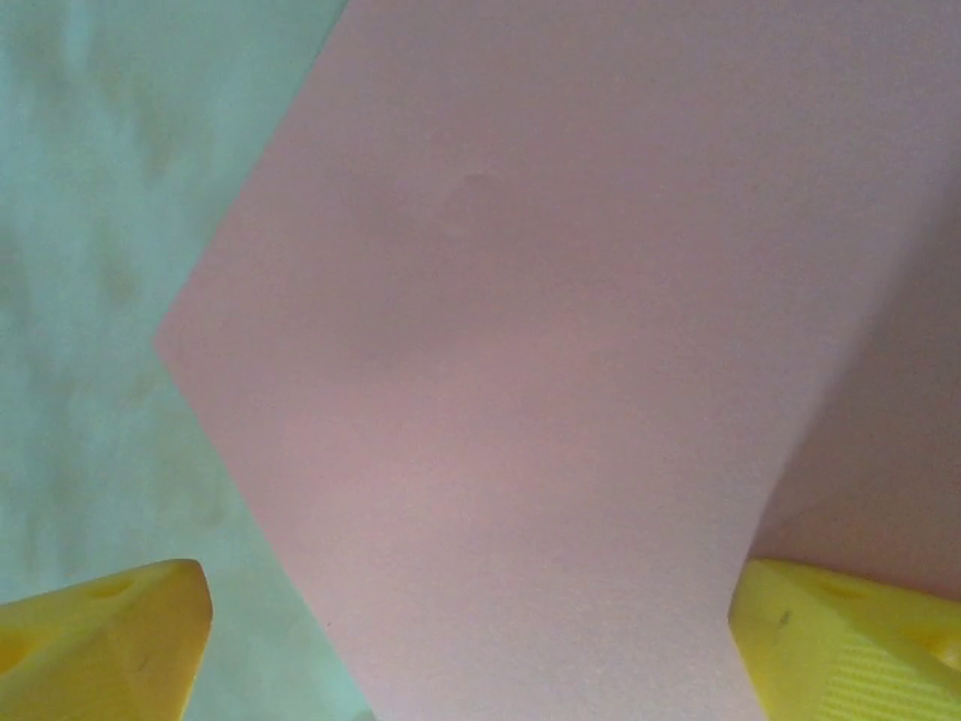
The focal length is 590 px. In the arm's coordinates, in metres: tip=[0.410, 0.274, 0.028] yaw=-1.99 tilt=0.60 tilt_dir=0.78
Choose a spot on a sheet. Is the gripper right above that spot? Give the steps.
Sheet: pixel (511, 391)
Where the gripper would land: (538, 538)
Gap right in the image ≈ -0.006 m
Gap up in the image ≈ 0.027 m
Image right, in the arm's axes = (cos(yaw), sin(yaw)) = (cos(-1.99), sin(-1.99)) = (-0.407, -0.913)
Image up, in the arm's axes = (-sin(yaw), cos(yaw)) = (0.913, -0.407)
Move = gap right × image right + gap up × image up = -0.006 × (-0.407, -0.913) + 0.027 × (0.913, -0.407) = (0.027, -0.006) m
New position = tip + move = (0.410, 0.274) + (0.027, -0.006) = (0.437, 0.268) m
Distance to move = √(0.027² + (-0.006)²) = 0.028 m
Lined up (within 0.02 m)? 0.028 ≥ 0.02, so no
